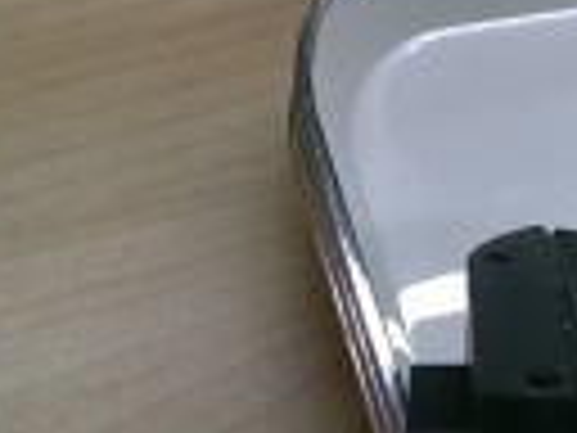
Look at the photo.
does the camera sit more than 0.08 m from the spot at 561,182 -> Yes
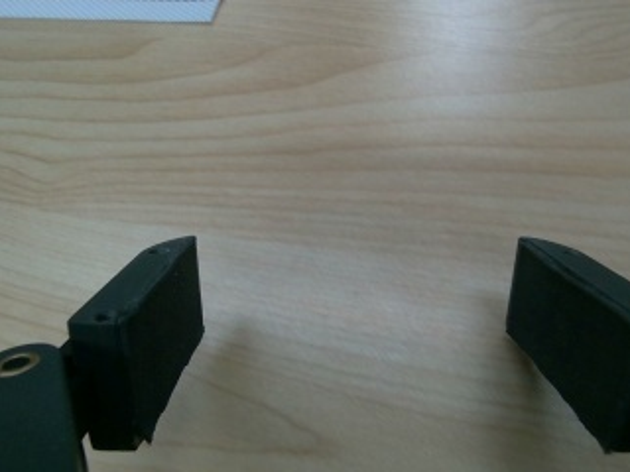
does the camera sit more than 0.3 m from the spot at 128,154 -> No
